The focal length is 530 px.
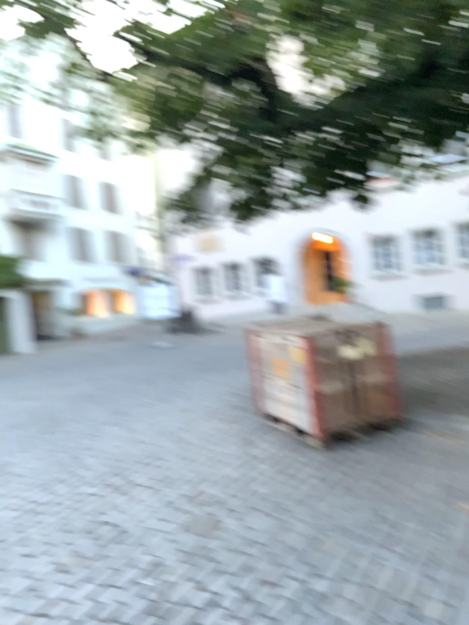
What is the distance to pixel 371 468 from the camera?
381 centimetres

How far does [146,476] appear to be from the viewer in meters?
4.06

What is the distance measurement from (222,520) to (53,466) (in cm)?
188

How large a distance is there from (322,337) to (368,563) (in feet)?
7.57

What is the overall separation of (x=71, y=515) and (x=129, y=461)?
3.02 ft

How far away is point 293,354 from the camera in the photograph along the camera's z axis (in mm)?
4605

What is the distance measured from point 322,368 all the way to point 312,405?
0.37 m

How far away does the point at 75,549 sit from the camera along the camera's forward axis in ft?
9.92

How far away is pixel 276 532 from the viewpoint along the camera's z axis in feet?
9.68

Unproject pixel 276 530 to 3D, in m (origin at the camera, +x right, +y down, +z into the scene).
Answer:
(0.24, 1.27, 2.98)

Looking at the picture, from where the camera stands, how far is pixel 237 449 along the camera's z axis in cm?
451

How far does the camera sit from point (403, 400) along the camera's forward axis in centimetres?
444

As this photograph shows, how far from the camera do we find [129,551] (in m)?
2.93

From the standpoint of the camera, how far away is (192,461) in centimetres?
428

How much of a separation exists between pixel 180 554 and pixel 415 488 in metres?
1.57

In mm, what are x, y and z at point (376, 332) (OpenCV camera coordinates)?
(1208, 223, 4449)

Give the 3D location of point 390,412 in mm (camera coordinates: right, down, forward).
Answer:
(1308, 889, 4367)
